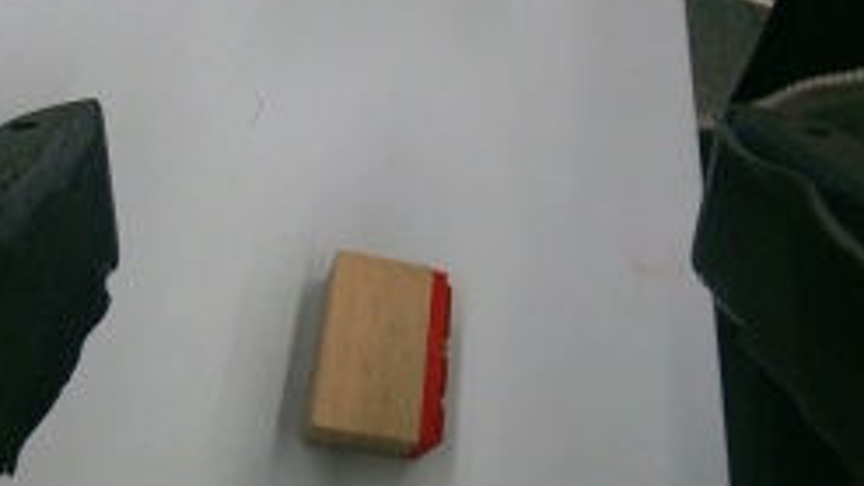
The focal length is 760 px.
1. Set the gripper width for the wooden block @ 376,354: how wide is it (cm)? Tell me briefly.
The wooden block @ 376,354 has a width of 2.5 cm.
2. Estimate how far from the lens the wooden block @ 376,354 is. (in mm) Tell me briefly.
From where the picture was taken, the wooden block @ 376,354 is about 145 mm away.
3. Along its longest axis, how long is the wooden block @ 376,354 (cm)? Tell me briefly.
The estimate for the length of the wooden block @ 376,354 is 3.7 cm.
